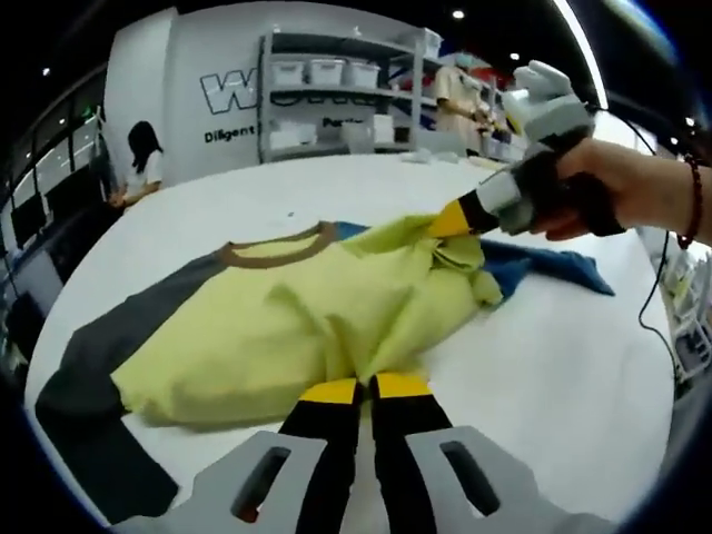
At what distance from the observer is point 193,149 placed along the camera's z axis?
5.520 ft

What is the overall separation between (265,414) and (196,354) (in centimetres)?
6.4

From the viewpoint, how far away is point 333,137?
95.12 inches

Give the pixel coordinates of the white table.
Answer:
(556,367)

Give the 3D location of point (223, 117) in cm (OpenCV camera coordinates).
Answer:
(-136.6, -147.6, 169.9)

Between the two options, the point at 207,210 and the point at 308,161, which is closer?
the point at 207,210

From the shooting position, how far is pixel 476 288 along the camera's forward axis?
0.187 metres

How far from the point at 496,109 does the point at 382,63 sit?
2.023 metres

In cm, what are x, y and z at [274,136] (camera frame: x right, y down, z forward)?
(-69.6, -104.4, 160.0)

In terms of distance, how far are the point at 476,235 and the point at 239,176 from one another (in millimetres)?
701

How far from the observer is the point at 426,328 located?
0.143 meters

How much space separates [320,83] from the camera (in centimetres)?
154.1

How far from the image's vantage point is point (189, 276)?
0.201 metres

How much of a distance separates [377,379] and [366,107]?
304.7 centimetres

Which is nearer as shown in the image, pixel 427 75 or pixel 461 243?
pixel 461 243

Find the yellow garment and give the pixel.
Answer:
[323,322]

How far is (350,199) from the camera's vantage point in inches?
16.22

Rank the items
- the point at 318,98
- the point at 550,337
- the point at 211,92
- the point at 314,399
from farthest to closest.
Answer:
the point at 318,98, the point at 211,92, the point at 550,337, the point at 314,399

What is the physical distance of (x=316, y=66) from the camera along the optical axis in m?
1.411
